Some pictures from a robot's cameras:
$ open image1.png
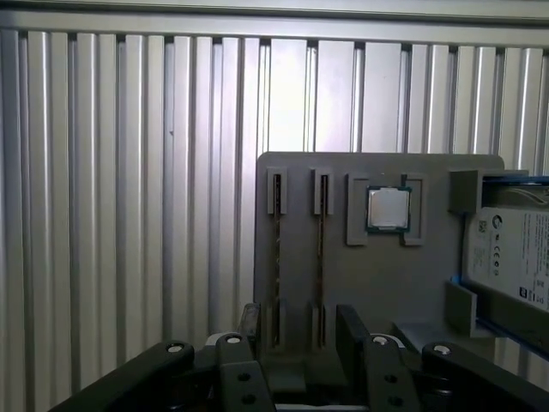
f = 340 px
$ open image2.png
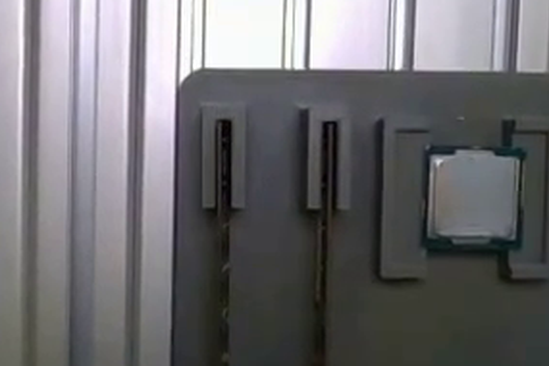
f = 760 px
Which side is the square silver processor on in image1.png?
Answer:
right
